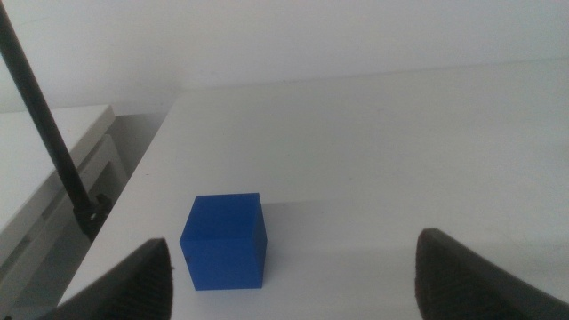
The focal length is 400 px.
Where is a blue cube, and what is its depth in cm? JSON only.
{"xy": [225, 240], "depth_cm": 25.1}
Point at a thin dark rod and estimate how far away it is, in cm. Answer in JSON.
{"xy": [49, 133], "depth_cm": 39.8}
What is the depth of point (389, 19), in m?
0.55
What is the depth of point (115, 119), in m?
0.65
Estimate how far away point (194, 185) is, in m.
0.40
